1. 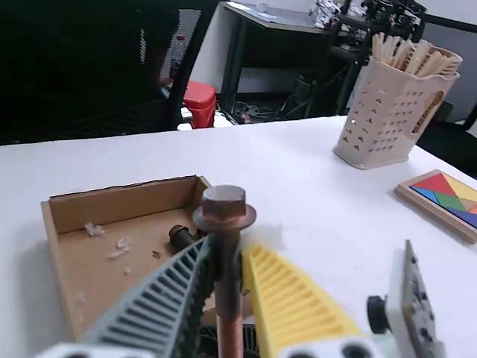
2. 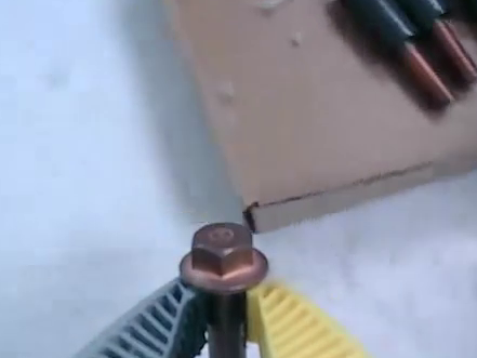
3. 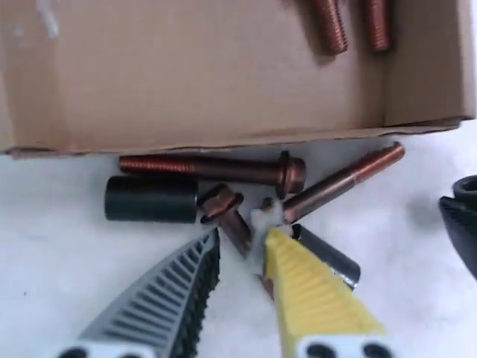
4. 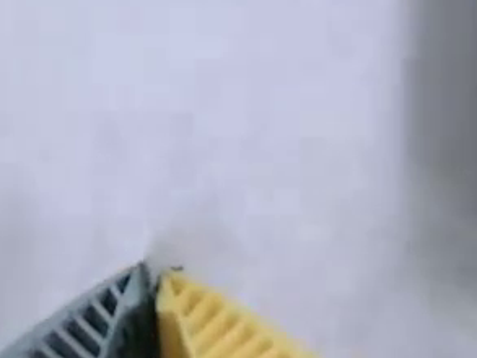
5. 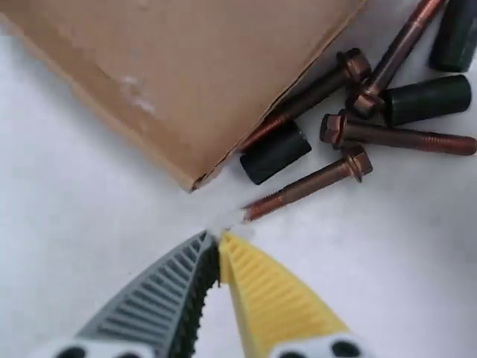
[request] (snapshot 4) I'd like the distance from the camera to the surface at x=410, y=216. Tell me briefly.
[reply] Roughly 26.5 centimetres.
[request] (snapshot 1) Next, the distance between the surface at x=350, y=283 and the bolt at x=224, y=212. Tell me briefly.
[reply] It comes to 29.2 centimetres.
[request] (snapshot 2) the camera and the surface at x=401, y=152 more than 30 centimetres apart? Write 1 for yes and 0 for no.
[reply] 0
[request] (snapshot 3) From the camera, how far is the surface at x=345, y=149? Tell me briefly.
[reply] 17.1 centimetres, roughly.
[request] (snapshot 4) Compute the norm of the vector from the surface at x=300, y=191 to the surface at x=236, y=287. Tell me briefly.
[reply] The distance is about 4.5 centimetres.
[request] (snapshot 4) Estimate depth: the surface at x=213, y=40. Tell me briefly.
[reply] Looks like 30.9 centimetres.
